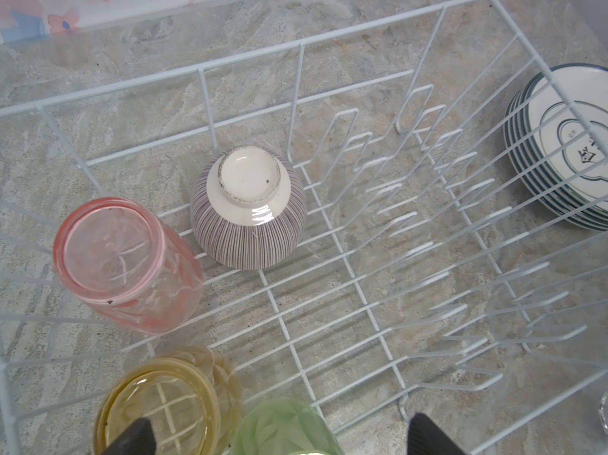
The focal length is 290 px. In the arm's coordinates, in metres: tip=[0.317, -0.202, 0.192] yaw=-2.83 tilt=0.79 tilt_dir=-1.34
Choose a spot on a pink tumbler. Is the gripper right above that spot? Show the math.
Pink tumbler: pixel (123, 265)
Spot straight below the gripper: (257, 395)
Error right in the picture ≈ -0.083 m
Error up in the picture ≈ 0.075 m
Picture right, in the arm's axes = (cos(yaw), sin(yaw)) = (cos(-2.83), sin(-2.83)) = (-0.952, -0.307)
Picture up, in the arm's axes = (-sin(yaw), cos(yaw)) = (0.307, -0.952)
Move = error right * picture right + error up * picture up = -0.083 * (-0.952, -0.307) + 0.075 * (0.307, -0.952) = (0.102, -0.046) m
Target = tip + move = (0.317, -0.202) + (0.102, -0.046) = (0.419, -0.248) m
Distance to move = sqrt(0.102^2 + (-0.046)^2) = 0.112 m
Lined up (within 0.02 m)? 0.112 >= 0.02, so no
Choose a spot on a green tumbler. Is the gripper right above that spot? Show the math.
Green tumbler: pixel (289, 453)
Spot straight below the gripper: (257, 395)
Error right in the picture ≈ 0.015 m
Error up in the picture ≈ -0.022 m
Picture right, in the arm's axes = (cos(yaw), sin(yaw)) = (cos(-2.83), sin(-2.83)) = (-0.952, -0.307)
Picture up, in the arm's axes = (-sin(yaw), cos(yaw)) = (0.307, -0.952)
Move = error right * picture right + error up * picture up = 0.015 * (-0.952, -0.307) + (-0.022) * (0.307, -0.952) = (-0.021, 0.016) m
Target = tip + move = (0.317, -0.202) + (-0.021, 0.016) = (0.296, -0.186) m
Distance to move = sqrt((-0.021)^2 + 0.016^2) = 0.026 m
Lined up (within 0.02 m)? 0.026 >= 0.02, so no
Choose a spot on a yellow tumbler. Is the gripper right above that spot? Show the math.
Yellow tumbler: pixel (172, 418)
Spot straight below the gripper: (257, 395)
Error right in the picture ≈ -0.047 m
Error up in the picture ≈ -0.004 m
Picture right, in the arm's axes = (cos(yaw), sin(yaw)) = (cos(-2.83), sin(-2.83)) = (-0.952, -0.307)
Picture up, in the arm's axes = (-sin(yaw), cos(yaw)) = (0.307, -0.952)
Move = error right * picture right + error up * picture up = -0.047 * (-0.952, -0.307) + (-0.004) * (0.307, -0.952) = (0.044, 0.018) m
Target = tip + move = (0.317, -0.202) + (0.044, 0.018) = (0.361, -0.184) m
Distance to move = sqrt(0.044^2 + 0.018^2) = 0.048 m
Lined up (within 0.02 m)? 0.048 >= 0.02, so no
